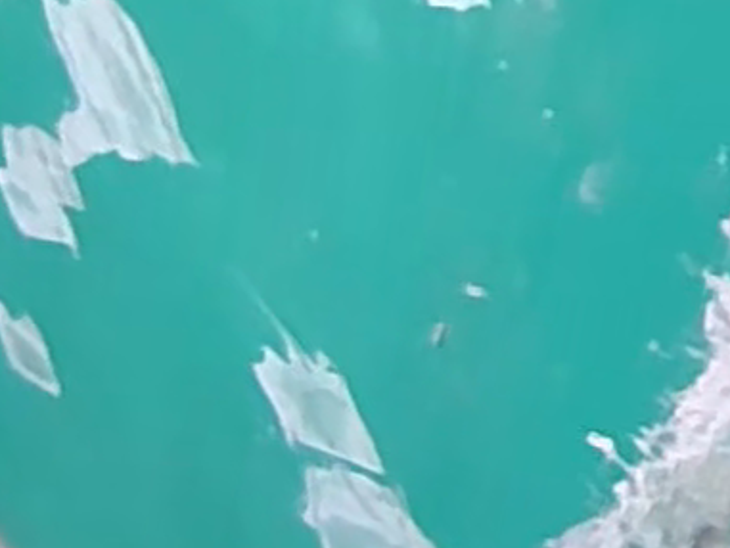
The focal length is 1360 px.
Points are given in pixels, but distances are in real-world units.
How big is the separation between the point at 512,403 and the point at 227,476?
368mm

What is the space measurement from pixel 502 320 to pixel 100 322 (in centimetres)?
46.2

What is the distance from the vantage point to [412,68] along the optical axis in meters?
0.54

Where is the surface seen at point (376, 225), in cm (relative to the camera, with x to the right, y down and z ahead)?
(0.5, -2.2, 62.1)

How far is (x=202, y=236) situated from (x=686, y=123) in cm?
35.8

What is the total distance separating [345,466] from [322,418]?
35 millimetres

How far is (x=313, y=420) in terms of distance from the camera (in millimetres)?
786

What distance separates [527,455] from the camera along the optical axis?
2.060 ft

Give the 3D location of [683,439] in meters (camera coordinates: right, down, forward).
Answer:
(0.121, 0.064, 0.543)

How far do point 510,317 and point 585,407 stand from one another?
0.157 ft

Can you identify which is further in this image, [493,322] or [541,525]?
[541,525]

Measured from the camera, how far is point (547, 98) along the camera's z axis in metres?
0.49

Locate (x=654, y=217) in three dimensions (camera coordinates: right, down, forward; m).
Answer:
(0.098, -0.019, 0.482)

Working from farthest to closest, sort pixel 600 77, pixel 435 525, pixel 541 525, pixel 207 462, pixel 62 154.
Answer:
pixel 207 462, pixel 62 154, pixel 435 525, pixel 541 525, pixel 600 77

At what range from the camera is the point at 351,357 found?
27.92 inches

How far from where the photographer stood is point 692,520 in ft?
1.86

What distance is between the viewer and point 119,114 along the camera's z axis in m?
0.75

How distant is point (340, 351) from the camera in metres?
0.72

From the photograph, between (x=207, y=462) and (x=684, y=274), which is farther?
(x=207, y=462)

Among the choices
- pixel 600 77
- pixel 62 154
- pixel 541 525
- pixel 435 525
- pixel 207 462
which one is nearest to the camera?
pixel 600 77

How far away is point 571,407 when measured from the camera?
58.2cm

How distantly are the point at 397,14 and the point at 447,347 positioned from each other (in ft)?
0.56

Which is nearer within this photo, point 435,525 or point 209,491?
point 435,525
